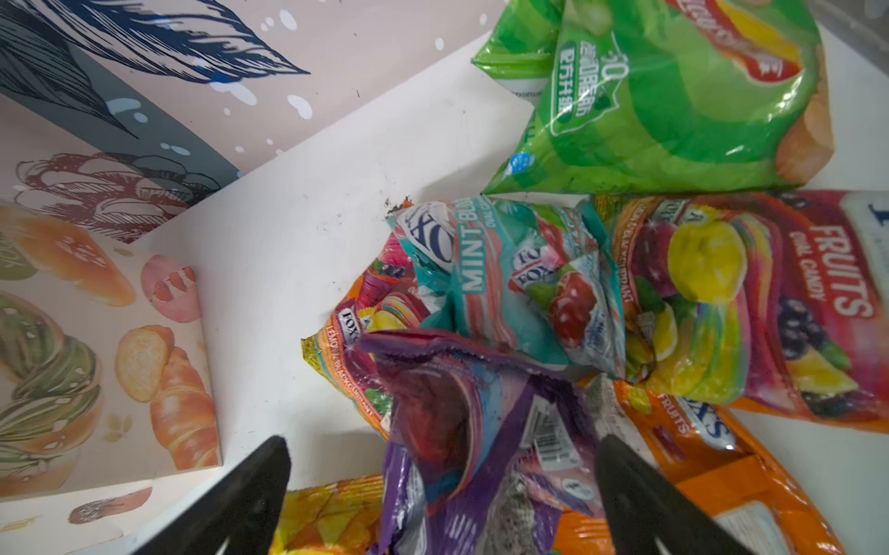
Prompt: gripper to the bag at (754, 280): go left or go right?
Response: Right

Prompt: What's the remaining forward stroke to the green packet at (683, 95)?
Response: Approximately 10.3 cm

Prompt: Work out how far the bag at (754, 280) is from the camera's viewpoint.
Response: Approximately 13.7 cm

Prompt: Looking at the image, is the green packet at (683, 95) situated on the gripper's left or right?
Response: Right

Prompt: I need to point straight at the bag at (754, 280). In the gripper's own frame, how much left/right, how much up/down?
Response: Right: 13.9 cm and up: 2.3 cm

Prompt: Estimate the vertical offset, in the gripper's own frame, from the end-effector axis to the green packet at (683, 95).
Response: Up: 9.1 cm

